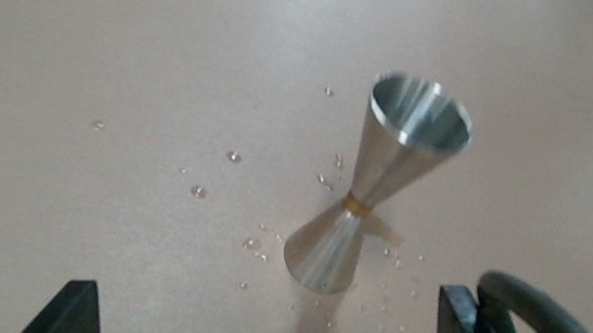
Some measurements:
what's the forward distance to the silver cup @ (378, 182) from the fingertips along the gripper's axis 9.4cm
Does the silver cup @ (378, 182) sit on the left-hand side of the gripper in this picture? Nope
